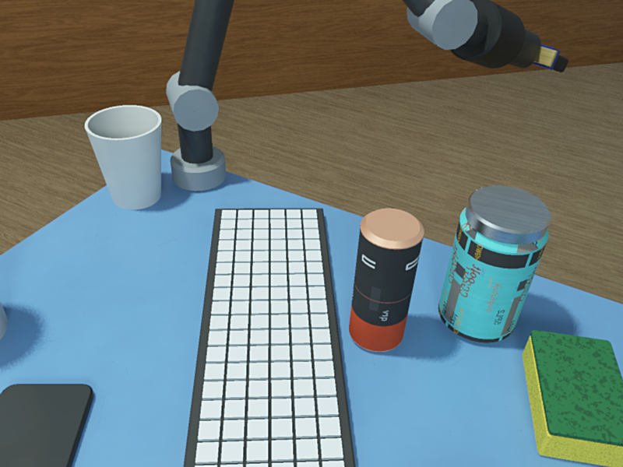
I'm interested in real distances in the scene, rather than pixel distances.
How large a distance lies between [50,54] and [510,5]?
2210 millimetres

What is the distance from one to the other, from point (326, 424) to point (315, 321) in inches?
4.36

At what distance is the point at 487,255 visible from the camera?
0.49m

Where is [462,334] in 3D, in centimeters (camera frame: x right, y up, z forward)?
(14.5, -9.6, 55.0)

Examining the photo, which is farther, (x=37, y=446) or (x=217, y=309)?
(x=217, y=309)

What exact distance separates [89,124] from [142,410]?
34.6 cm

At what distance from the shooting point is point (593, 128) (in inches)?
106.00

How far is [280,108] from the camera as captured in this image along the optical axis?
2.74 metres

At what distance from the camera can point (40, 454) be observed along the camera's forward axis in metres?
0.44

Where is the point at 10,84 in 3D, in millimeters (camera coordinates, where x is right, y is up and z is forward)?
(-1287, 638, 2462)

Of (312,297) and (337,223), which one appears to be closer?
(312,297)

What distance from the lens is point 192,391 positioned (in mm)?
485

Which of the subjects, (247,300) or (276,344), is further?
(247,300)

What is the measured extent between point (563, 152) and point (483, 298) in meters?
2.24

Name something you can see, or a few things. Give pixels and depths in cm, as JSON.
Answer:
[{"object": "sponge", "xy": [575, 398], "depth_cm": 46.6}, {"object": "cup", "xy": [128, 156], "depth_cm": 64.7}]

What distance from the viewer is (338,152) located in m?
2.43

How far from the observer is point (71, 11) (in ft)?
7.74

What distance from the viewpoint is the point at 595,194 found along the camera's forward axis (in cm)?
225.6
